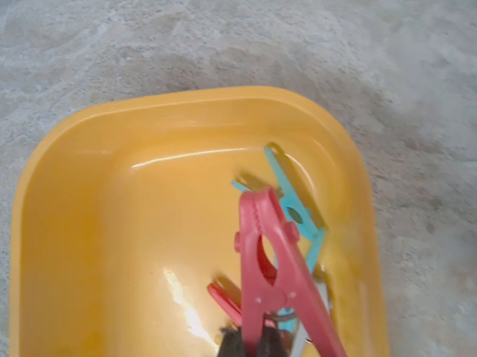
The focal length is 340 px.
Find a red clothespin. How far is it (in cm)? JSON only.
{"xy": [275, 289], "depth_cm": 8.6}
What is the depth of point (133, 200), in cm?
22.0
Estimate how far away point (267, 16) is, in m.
0.230
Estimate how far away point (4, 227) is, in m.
0.236
